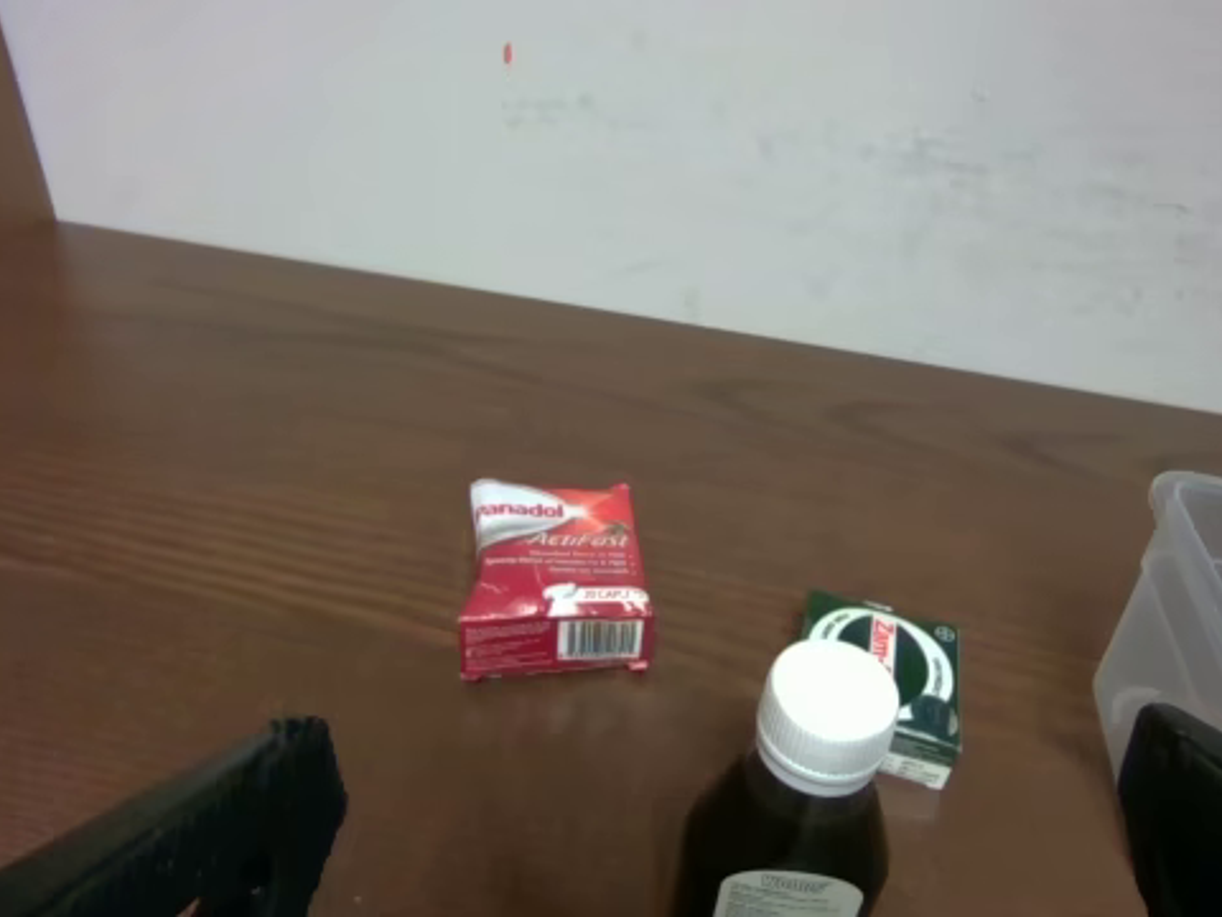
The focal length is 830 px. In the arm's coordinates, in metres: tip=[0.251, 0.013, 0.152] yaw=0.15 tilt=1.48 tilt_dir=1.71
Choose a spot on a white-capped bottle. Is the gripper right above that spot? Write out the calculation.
White-capped bottle: at (821, 762)
Going straight down, the gripper lands: below the picture
Gap right in the picture ≈ 0.034 m
Gap up in the picture ≈ 0.051 m
Picture right, in the arm's axes = (cos(yaw), sin(yaw)) = (cos(0.15), sin(0.15)) = (0.989, 0.149)
Picture up, in the arm's axes = (-sin(yaw), cos(yaw)) = (-0.149, 0.989)
Move = gap right · picture right + gap up · picture up = 0.034 · (0.989, 0.149) + 0.051 · (-0.149, 0.989) = (0.026, 0.056) m
Target = tip + move = (0.251, 0.013) + (0.026, 0.056) = (0.277, 0.069) m
Length of the move = √(0.026² + 0.056²) = 0.062 m
Lined up (within 0.02 m)? 0.062 ≥ 0.02, so no
